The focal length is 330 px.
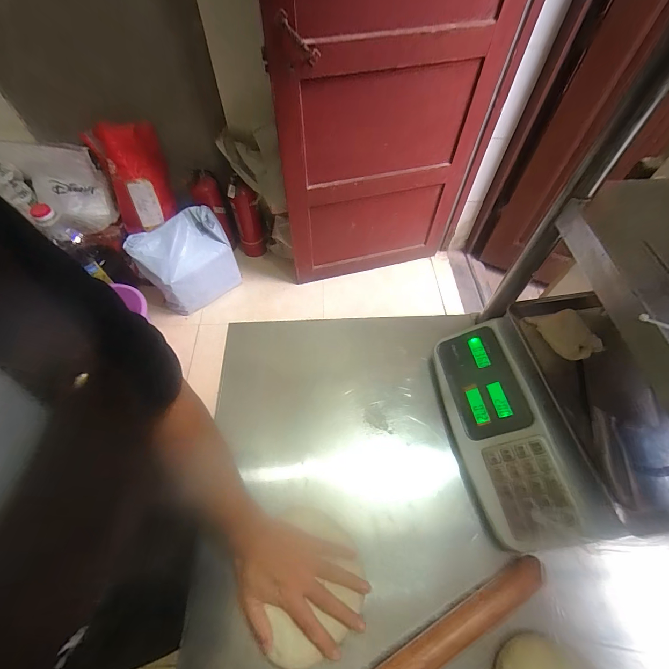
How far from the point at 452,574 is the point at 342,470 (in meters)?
0.197

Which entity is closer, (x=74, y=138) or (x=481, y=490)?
(x=481, y=490)

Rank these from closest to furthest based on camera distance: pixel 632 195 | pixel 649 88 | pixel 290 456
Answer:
pixel 649 88, pixel 632 195, pixel 290 456

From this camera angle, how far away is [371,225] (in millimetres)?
1524

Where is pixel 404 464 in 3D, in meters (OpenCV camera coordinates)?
(0.111, 0.207, 0.532)

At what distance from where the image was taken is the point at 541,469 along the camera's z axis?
0.449m

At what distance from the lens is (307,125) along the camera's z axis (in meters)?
1.156

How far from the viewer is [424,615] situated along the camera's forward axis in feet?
1.399

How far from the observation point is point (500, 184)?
1.453 metres

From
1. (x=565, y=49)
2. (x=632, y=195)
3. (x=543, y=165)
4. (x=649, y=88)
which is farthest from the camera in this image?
(x=543, y=165)

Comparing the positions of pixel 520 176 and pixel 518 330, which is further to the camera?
pixel 520 176

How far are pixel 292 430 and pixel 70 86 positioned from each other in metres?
1.610

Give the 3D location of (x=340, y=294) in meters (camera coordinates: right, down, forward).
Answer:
(0.032, -0.230, 1.917)

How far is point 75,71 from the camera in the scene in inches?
49.37

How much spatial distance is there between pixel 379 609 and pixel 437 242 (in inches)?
62.96

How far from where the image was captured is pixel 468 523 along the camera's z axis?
473 millimetres

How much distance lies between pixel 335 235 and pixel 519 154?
81.1 cm

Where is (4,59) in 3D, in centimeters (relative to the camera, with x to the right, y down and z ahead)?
(-118.5, -98.5, 119.7)

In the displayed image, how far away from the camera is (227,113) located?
1354 mm

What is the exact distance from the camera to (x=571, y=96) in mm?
1088

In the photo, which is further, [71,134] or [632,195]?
[71,134]

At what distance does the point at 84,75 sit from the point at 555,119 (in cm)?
173.5

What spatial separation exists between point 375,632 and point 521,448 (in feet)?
1.008
